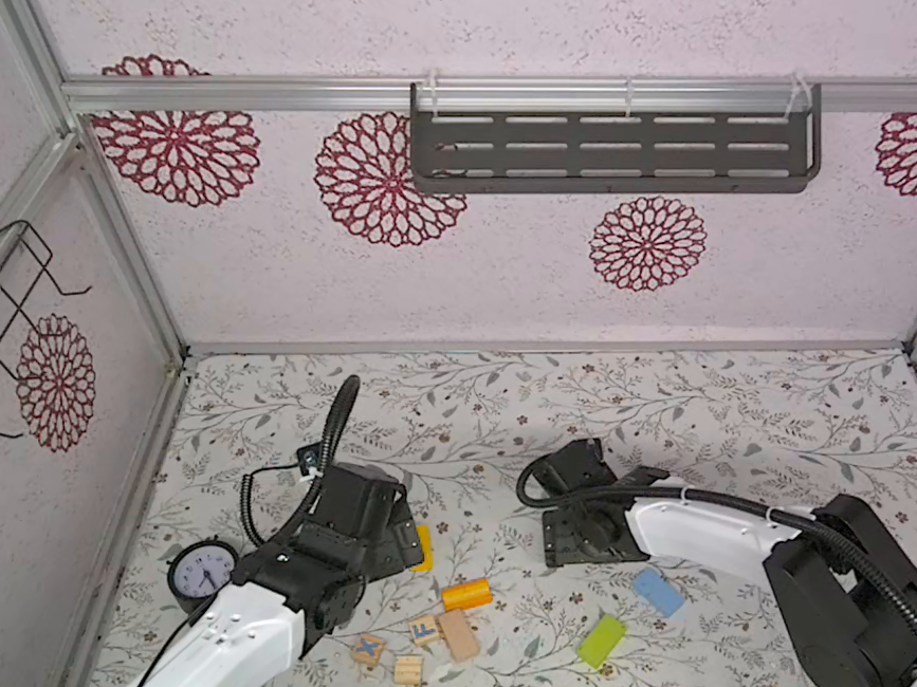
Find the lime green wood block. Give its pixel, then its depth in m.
(595, 649), 0.920 m
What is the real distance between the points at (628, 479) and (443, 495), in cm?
37.2
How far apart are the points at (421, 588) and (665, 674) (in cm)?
31.0
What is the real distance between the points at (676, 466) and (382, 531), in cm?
53.4
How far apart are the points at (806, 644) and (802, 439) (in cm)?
61.2
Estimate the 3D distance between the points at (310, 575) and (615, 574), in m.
0.486
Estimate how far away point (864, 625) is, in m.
0.543
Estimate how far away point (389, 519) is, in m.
0.698
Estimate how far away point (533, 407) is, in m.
1.173
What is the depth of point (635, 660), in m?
0.918
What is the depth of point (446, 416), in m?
1.158
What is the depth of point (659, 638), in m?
0.936
